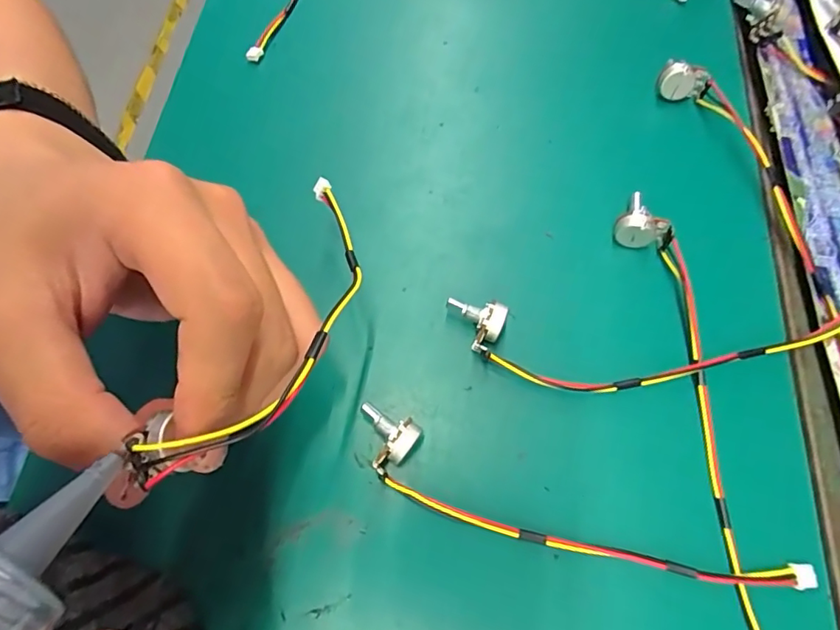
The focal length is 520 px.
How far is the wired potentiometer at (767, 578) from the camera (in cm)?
18.3
